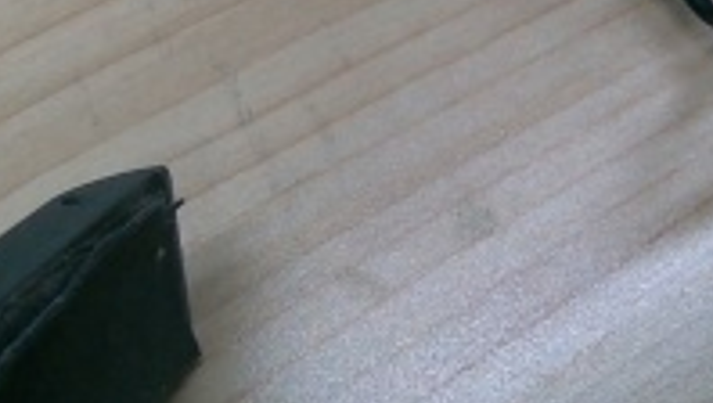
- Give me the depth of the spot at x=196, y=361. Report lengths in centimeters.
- 10.4 centimeters
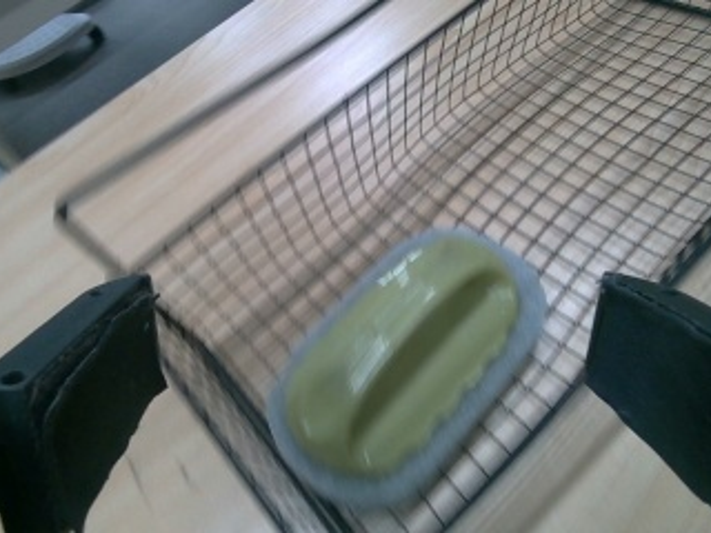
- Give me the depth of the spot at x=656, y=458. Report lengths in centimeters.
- 19.8 centimeters
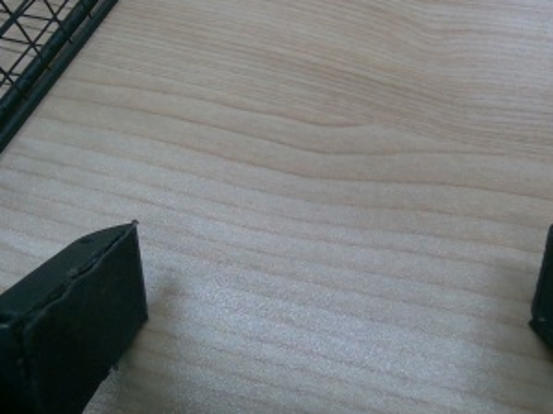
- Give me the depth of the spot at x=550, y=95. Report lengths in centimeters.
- 12.1 centimeters
